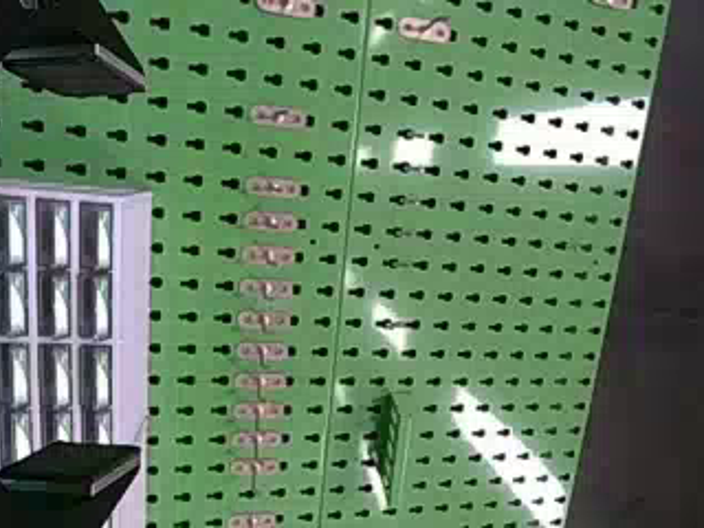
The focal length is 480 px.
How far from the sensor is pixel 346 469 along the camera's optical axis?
803mm

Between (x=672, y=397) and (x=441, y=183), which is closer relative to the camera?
(x=441, y=183)

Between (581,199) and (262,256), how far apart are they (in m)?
0.54

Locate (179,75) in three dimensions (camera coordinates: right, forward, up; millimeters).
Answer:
(-231, 645, 252)

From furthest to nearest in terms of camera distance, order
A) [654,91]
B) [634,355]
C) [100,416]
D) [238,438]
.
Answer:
[634,355] > [654,91] > [238,438] > [100,416]

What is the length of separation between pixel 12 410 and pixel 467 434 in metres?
0.67

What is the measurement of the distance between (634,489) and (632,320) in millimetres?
412

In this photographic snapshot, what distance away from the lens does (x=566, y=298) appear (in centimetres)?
81.9

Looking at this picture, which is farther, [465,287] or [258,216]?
[465,287]

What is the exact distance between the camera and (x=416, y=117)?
0.71 m

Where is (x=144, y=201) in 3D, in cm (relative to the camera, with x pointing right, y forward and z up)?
(-26.8, 62.3, 8.1)

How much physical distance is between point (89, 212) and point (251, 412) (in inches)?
15.33

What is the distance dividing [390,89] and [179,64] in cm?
29.2

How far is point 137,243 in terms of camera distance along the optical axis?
0.60 m

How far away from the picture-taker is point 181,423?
736 mm

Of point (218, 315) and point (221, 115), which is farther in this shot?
point (218, 315)

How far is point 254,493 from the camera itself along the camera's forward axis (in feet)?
2.61

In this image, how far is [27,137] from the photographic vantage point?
626mm

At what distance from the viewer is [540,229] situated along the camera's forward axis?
785 millimetres

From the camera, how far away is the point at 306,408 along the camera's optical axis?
30.35 inches

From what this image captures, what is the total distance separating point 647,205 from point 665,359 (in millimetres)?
339

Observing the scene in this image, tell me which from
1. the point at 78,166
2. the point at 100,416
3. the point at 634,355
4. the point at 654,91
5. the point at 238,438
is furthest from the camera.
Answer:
the point at 634,355

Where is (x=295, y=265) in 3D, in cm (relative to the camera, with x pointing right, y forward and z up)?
(-8.4, 72.1, -0.2)
